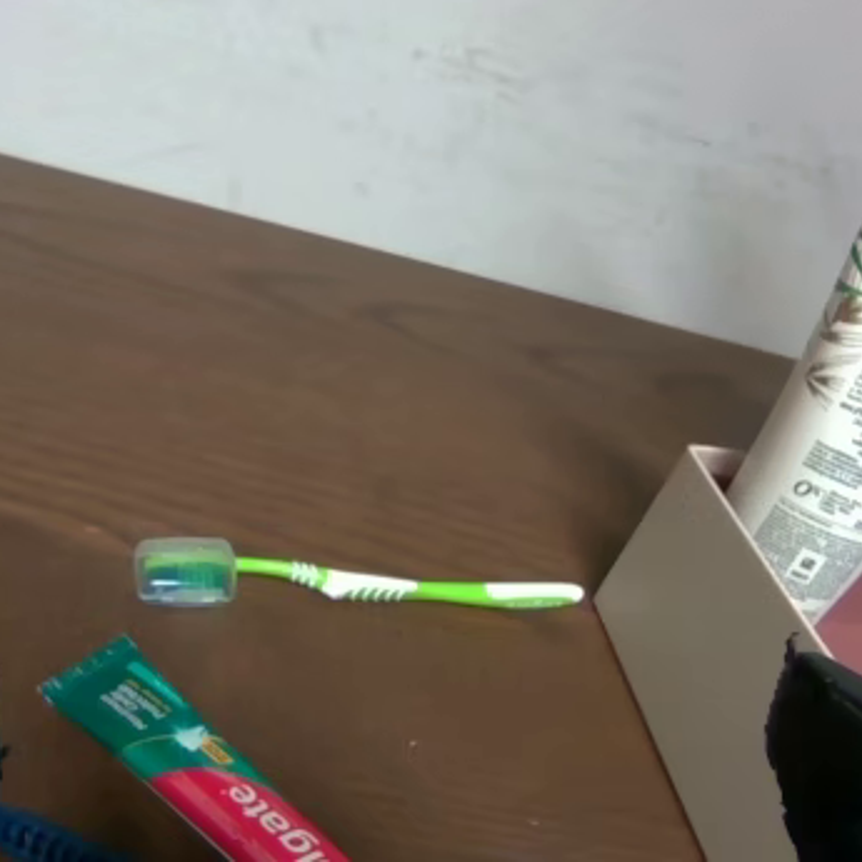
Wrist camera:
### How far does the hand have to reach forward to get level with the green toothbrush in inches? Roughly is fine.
7in

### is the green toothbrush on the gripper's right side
no

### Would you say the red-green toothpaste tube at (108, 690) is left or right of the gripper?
left

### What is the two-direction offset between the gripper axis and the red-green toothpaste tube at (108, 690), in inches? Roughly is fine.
3in left, 5in down

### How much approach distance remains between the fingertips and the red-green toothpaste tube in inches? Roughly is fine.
5in

